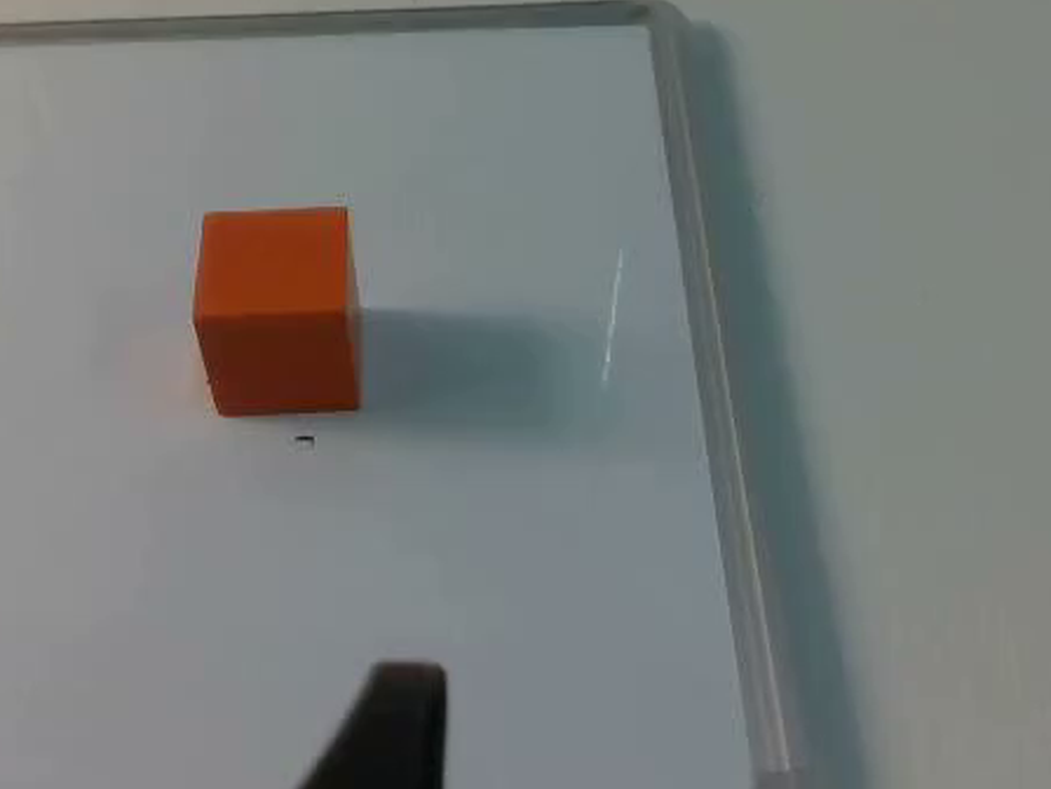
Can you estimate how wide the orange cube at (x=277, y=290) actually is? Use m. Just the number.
0.051
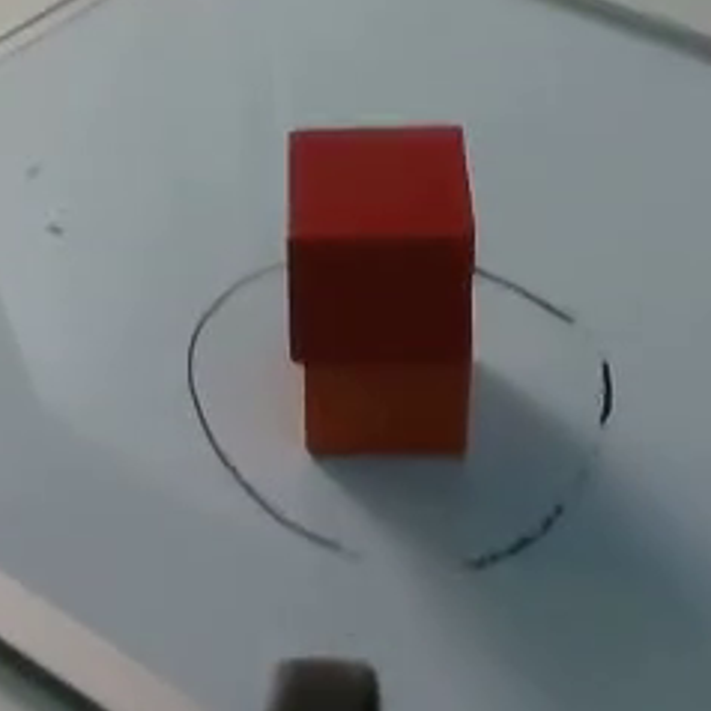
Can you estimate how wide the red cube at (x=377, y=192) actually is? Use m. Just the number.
0.049
